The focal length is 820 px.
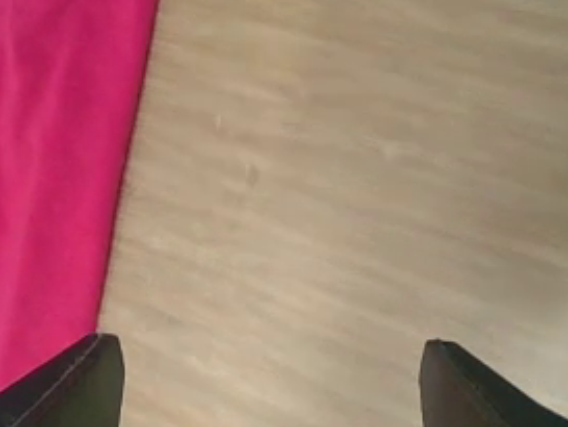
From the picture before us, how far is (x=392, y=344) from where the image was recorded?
0.285 m

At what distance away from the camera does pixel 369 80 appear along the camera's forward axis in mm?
285

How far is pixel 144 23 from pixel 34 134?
64 millimetres

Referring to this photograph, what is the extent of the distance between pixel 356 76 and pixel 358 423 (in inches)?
4.89

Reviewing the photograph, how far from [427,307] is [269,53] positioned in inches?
4.28

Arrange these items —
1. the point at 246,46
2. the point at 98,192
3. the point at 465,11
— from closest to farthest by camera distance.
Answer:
1. the point at 465,11
2. the point at 246,46
3. the point at 98,192

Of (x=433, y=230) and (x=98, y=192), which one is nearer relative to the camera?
(x=433, y=230)

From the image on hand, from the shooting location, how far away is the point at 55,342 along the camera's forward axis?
1.144 feet

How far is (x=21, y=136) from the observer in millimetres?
338

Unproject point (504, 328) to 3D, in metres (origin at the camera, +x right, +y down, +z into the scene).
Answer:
(0.072, 0.038, 0.266)

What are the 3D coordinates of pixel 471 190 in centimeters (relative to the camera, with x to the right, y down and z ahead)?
(6.2, -0.7, 27.0)

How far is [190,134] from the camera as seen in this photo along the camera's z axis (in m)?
0.321

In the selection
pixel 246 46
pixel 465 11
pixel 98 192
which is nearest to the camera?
pixel 465 11

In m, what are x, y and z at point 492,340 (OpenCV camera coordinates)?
(0.069, 0.042, 0.268)

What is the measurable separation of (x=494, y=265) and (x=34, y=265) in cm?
19.3

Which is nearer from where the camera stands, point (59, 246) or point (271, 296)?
point (271, 296)

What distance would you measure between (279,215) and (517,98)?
94 mm

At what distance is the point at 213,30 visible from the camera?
31.4 centimetres

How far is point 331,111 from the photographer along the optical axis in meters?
0.292

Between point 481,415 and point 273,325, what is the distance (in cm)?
20.5

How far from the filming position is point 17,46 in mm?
327

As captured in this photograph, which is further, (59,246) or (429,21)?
(59,246)

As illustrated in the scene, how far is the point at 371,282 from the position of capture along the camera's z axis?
0.288 m
